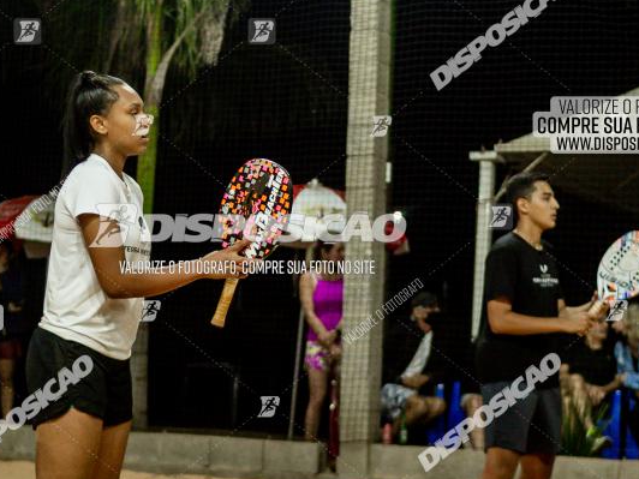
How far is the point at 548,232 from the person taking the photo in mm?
10316

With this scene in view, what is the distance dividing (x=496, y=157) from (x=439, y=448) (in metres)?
2.25

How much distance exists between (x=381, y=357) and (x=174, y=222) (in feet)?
8.34

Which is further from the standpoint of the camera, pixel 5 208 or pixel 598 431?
pixel 5 208

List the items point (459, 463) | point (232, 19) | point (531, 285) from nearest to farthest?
point (531, 285)
point (459, 463)
point (232, 19)

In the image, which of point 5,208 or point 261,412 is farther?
point 5,208

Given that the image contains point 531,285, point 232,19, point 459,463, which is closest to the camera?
point 531,285

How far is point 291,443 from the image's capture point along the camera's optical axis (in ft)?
27.5

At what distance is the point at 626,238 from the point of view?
4861 millimetres

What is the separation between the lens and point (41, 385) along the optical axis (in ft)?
11.3

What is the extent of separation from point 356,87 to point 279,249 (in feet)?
7.98

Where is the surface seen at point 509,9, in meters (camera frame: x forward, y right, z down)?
(8.97, 1.40, -1.70)

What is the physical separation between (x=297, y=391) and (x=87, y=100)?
628 centimetres

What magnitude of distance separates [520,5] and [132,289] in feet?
19.4

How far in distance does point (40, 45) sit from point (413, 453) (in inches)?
185

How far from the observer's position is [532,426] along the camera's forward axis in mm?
4920

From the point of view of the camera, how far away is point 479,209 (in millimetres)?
9243

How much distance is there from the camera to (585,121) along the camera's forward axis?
843cm

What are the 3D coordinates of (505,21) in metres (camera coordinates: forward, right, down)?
(8.58, 1.31, -1.54)

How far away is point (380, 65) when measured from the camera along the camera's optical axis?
849 cm

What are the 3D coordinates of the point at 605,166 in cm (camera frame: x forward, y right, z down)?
(907, 213, -54)

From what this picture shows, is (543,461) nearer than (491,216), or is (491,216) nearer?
(543,461)

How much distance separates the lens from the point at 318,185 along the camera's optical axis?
30.6ft
